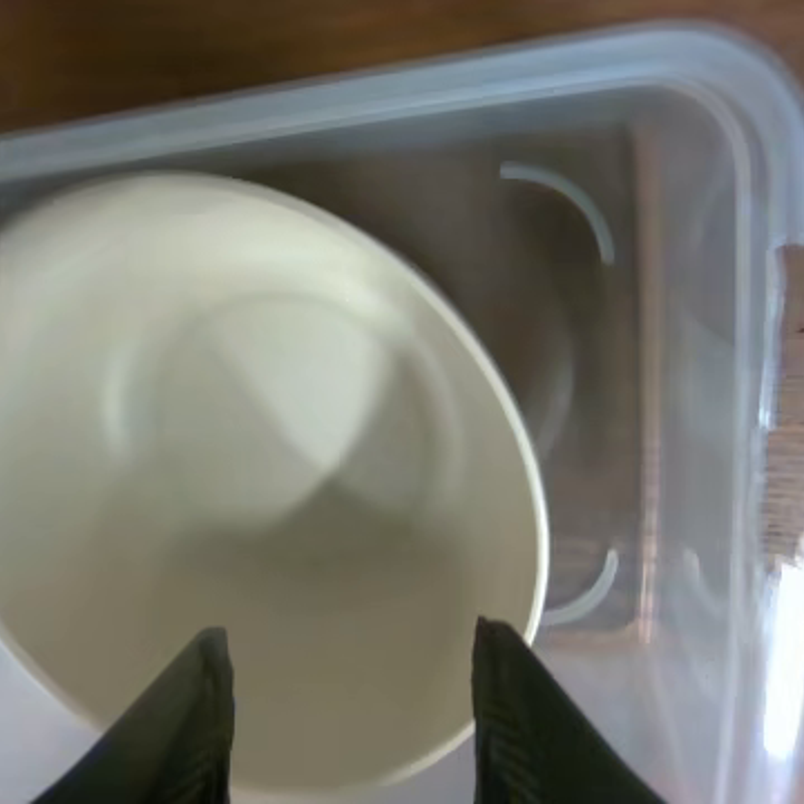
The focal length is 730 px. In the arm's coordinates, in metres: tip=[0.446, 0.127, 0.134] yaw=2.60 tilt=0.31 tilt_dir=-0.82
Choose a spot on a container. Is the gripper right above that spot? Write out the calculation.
Container: at (586, 170)
Where the gripper would land: (471, 368)
Gap right in the picture ≈ 0.027 m
Gap up in the picture ≈ 0.057 m
Picture right, in the arm's axes = (cos(yaw), sin(yaw)) = (cos(2.60), sin(2.60)) = (-0.857, 0.516)
Picture up, in the arm's axes = (-sin(yaw), cos(yaw)) = (-0.516, -0.857)
Move = gap right × picture right + gap up × picture up = 0.027 × (-0.857, 0.516) + 0.057 × (-0.516, -0.857) = (-0.053, -0.035) m
New position = tip + move = (0.446, 0.127) + (-0.053, -0.035) = (0.393, 0.092) m
Distance to move = √((-0.053)² + (-0.035)²) = 0.064 m
Lined up (within 0.02 m)? 0.064 ≥ 0.02, so no
